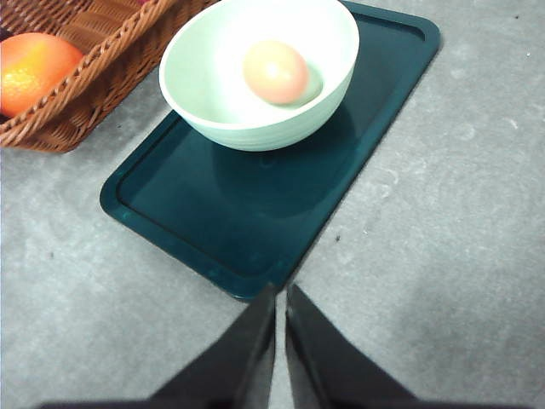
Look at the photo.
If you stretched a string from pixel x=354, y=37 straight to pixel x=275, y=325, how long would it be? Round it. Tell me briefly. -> Straight line: 20 cm.
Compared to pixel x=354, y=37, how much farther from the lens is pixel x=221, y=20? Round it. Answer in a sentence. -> Pixel x=221, y=20 is 4 cm farther back.
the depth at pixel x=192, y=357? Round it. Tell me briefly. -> Close to 23 cm.
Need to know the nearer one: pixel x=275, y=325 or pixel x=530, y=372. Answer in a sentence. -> The closer one is pixel x=275, y=325.
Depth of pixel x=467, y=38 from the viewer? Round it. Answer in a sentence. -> It's 31 cm away.
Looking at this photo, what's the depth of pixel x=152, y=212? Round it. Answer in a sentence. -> That's 28 cm.
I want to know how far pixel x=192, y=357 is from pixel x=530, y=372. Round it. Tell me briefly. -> Around 18 cm, point to point.
